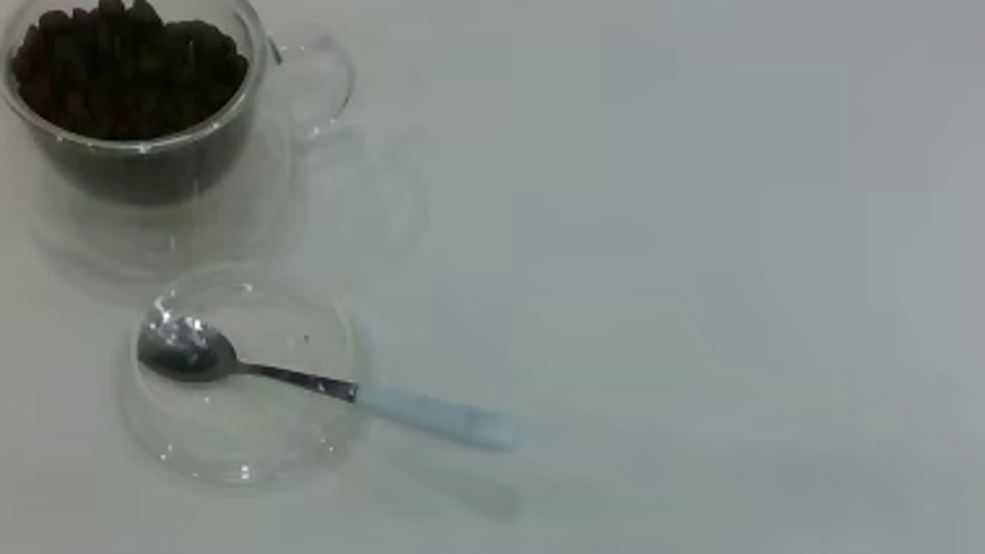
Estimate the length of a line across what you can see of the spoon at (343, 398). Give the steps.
Actual size ≈ 13.3 cm
Edge pixels: (139, 334), (503, 449)
Apparent size = √((503 − 139)² + (449 − 334)²) = 382 px
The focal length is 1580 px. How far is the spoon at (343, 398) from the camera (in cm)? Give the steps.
Distance = focal length × actual size ÷ apparent size = 1580 × 13.3 ÷ 382 = 55.0 cm
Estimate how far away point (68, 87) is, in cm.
51.5
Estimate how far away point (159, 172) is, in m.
0.523
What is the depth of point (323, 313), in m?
0.567
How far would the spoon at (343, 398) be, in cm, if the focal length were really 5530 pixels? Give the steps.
Distance = focal length × actual size ÷ apparent size = 5530 × 13.3 ÷ 382 = 192.5 cm
